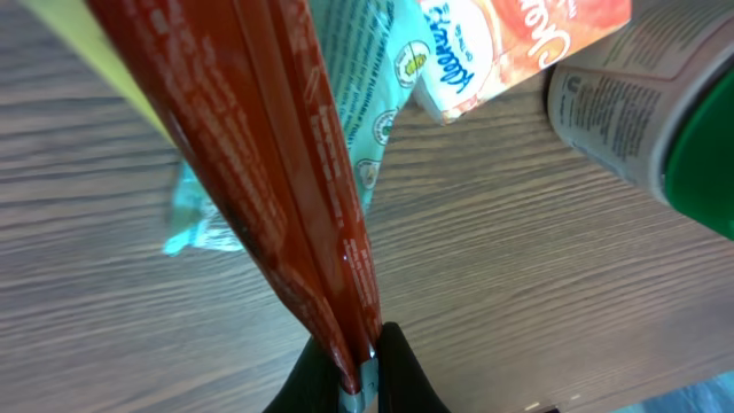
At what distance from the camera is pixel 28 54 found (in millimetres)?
110

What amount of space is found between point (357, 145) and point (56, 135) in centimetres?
10.2

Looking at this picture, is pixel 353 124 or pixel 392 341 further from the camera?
pixel 353 124

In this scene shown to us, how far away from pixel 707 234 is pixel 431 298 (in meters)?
0.21

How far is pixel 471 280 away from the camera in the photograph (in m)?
0.22

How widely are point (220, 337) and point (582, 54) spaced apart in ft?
0.69

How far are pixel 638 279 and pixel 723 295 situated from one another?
0.12 m

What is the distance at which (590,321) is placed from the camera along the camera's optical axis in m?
0.29

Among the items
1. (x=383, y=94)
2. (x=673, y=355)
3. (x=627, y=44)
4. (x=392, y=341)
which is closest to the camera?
(x=392, y=341)

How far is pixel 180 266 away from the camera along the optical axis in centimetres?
16.5

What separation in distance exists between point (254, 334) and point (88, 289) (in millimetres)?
80

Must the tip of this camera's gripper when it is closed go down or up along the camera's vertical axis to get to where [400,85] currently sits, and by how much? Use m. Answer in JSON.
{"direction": "up", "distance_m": 0.068}

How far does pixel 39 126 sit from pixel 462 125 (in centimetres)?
15.5

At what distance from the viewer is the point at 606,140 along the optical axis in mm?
136

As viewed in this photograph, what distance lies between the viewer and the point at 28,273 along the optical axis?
14.9 centimetres

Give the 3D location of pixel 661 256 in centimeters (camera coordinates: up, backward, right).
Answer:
(-3.7, -26.2, 21.2)

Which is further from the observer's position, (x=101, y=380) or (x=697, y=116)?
(x=101, y=380)

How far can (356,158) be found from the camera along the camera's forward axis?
119 millimetres

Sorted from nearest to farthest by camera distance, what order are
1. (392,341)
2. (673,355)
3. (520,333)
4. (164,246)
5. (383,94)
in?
(392,341) → (383,94) → (164,246) → (520,333) → (673,355)

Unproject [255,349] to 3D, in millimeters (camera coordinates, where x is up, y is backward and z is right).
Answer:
(-81, -208, -61)

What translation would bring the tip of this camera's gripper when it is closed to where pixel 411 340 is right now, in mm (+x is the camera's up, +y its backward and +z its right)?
(-53, -146, 31)

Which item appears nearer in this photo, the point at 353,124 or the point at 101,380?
the point at 353,124

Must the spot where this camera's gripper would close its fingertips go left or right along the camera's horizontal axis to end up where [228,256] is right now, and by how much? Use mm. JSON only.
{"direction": "left", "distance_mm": 61}

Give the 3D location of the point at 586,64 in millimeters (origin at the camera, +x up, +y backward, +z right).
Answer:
(53, -138, 84)

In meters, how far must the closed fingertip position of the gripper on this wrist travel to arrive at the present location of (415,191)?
0.09

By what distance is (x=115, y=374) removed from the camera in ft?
0.63

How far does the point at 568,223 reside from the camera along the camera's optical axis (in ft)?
0.71
